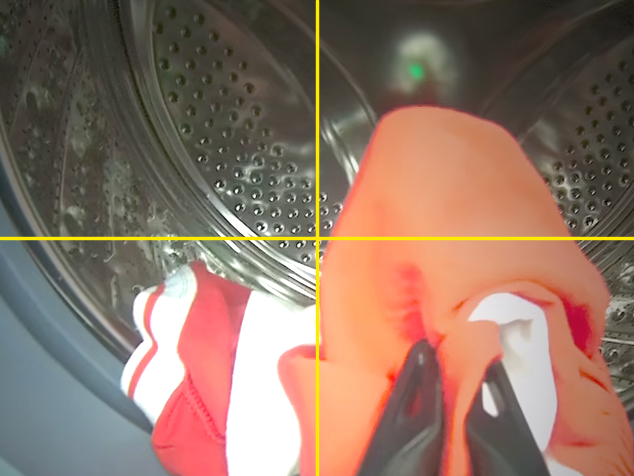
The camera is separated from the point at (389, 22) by 42.0 cm.
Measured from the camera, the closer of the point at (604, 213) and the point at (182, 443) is the point at (182, 443).
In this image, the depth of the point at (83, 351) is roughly 21.6 cm.
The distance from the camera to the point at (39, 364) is 19.8 cm.
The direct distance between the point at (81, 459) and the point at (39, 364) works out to 3.7 cm.
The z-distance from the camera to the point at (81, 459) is 19.4 cm.
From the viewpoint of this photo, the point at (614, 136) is 39.0 cm away.
